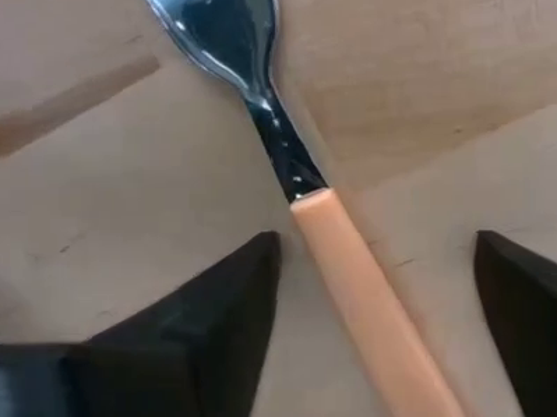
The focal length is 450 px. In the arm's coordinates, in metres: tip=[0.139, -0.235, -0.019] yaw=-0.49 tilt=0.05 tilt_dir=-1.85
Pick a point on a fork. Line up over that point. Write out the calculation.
Fork: pixel (296, 186)
Where the gripper would land: (380, 243)
Offset right in the image ~ -0.020 m
Offset up in the image ~ 0.018 m
Image right, in the arm's axes = (cos(yaw), sin(yaw)) = (cos(-0.49), sin(-0.49)) = (0.882, -0.471)
Image up, in the arm's axes = (-sin(yaw), cos(yaw)) = (0.471, 0.882)
Move = offset right * image right + offset up * image up = -0.020 * (0.882, -0.471) + 0.018 * (0.471, 0.882) = (-0.009, 0.025) m
Target = tip + move = (0.139, -0.235) + (-0.009, 0.025) = (0.130, -0.210) m
Distance to move = sqrt((-0.009)**2 + 0.025**2) = 0.027 m
Lined up before the move (within 0.02 m)? 0.027 >= 0.02, so no
